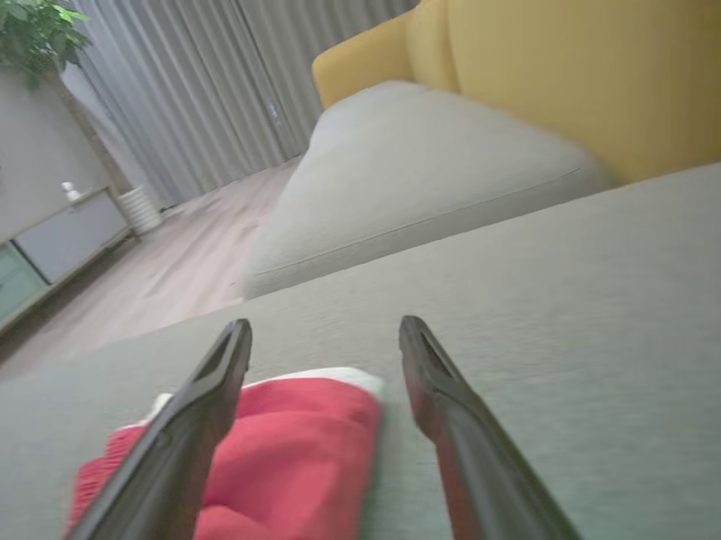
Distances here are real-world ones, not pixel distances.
line length the point at <668, 262> to the point at <121, 200> - 3.35 meters
line length the point at <182, 255> to the point at <10, 208> - 1.24 meters
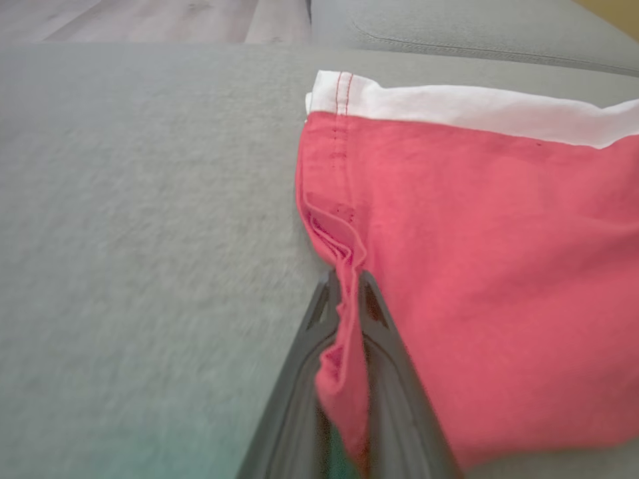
line length the point at <156, 163> to the point at <482, 103> - 0.15 meters
line length the point at <206, 179> to the point at <5, 227> - 0.07 meters
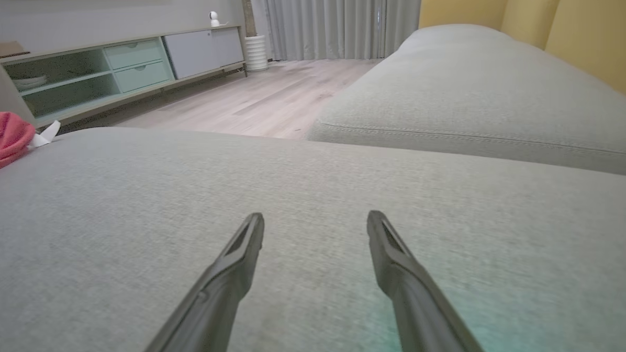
line length the point at <395, 137> to the point at <468, 316> - 0.34 meters
line length the point at <582, 265> to the point at <87, 39> - 2.60 meters
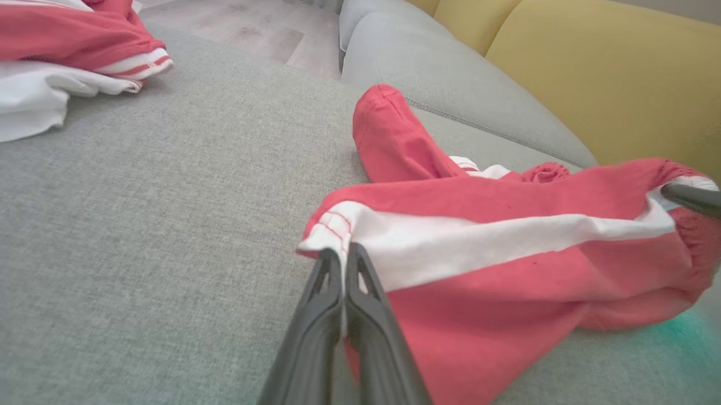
line length the point at <148, 183> to the point at <96, 47> - 0.11 meters
line length the point at <153, 231> to the point at <588, 36> - 1.25 meters
